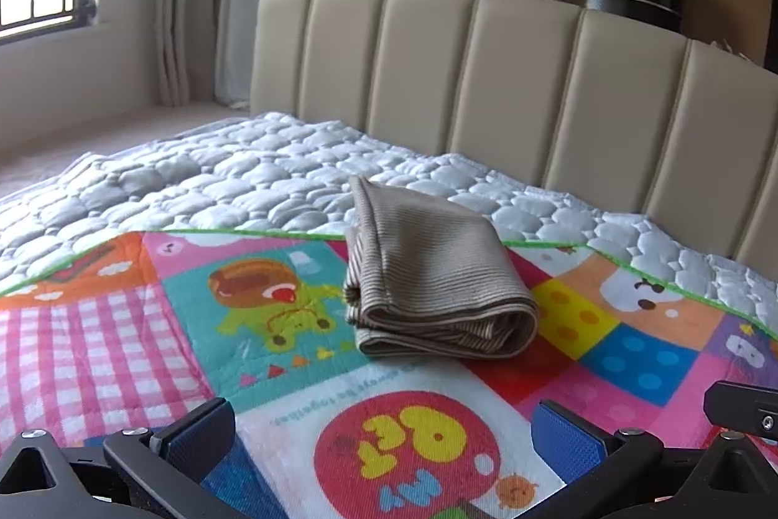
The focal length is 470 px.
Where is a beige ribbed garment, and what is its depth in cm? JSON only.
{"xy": [433, 282], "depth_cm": 38.6}
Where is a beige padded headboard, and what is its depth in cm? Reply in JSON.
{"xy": [620, 113], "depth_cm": 63.0}
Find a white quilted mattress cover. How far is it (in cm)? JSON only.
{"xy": [271, 172], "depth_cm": 68.1}
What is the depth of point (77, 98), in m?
1.255
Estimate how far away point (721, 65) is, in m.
0.508
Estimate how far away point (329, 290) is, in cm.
44.7
